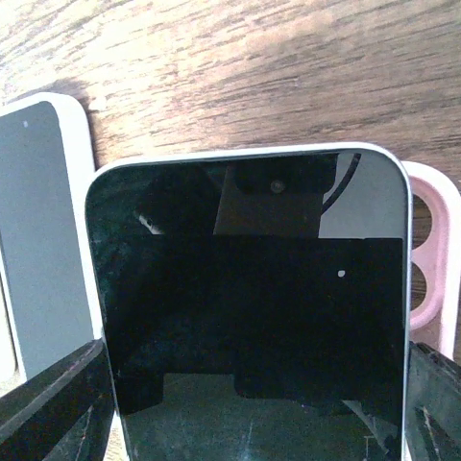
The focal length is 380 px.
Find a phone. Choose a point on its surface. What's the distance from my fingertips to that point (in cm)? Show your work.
Where the fingertips would meet: at (258, 365), depth ≈ 9.5 cm
Phone: at (253, 274), depth ≈ 8.2 cm
Forward = object depth - fingertip depth = 8.2 - 9.5 = -1.3 cm
Right of the fingertips ≈ -0.1 cm
Down from the fingertips ≈ -2.5 cm
Straight-line distance = √(forward² + right² + down²) = √((-1.3)² + (-0.1)² + (-2.5)²) = 2.8 cm
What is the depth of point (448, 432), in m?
0.076
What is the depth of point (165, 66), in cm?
13.2
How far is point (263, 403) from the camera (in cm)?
8.7
